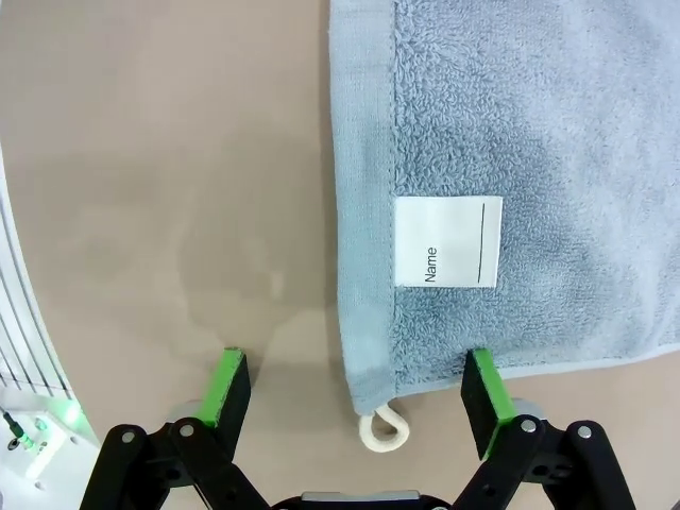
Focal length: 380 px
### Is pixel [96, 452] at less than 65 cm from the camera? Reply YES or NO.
YES

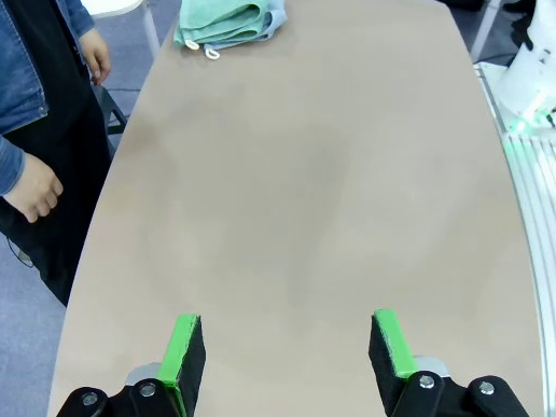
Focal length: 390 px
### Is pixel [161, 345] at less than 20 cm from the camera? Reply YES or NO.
NO

